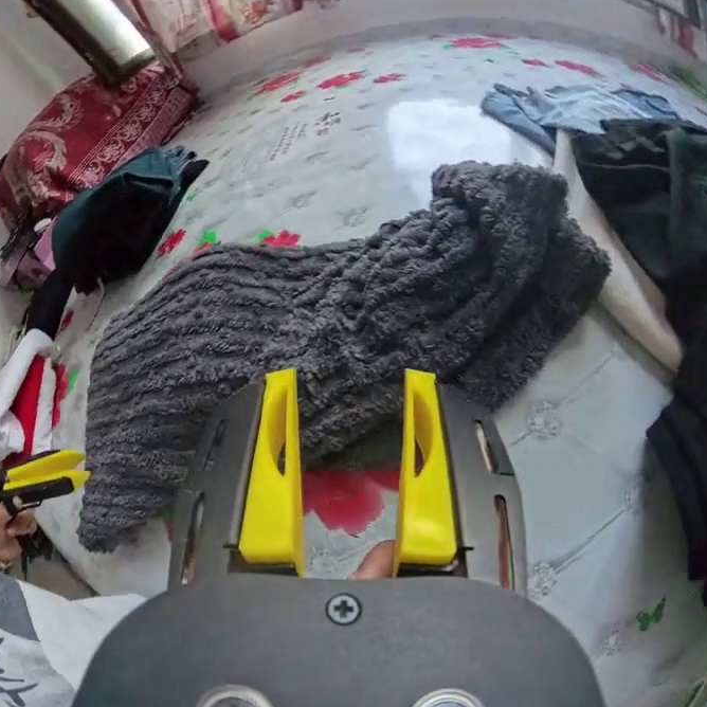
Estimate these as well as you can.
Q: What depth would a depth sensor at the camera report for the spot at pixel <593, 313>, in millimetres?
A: ~256 mm
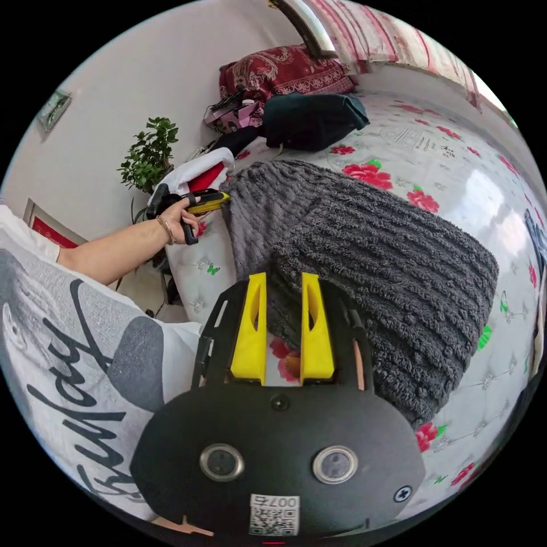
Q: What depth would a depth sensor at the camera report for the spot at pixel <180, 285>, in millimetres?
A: ~489 mm
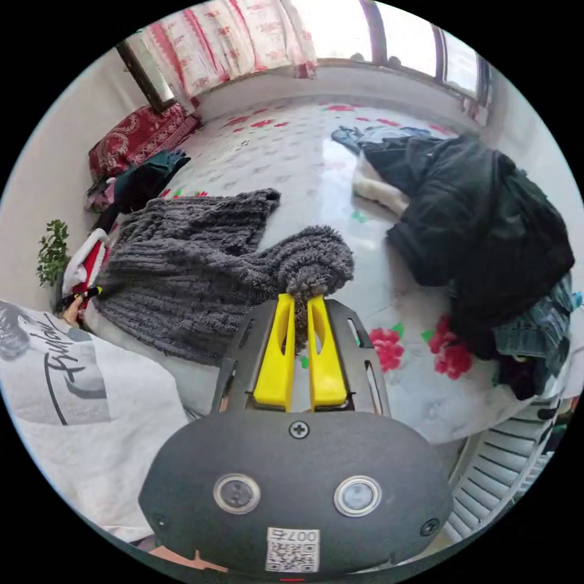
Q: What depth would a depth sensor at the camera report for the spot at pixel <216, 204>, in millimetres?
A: ~451 mm
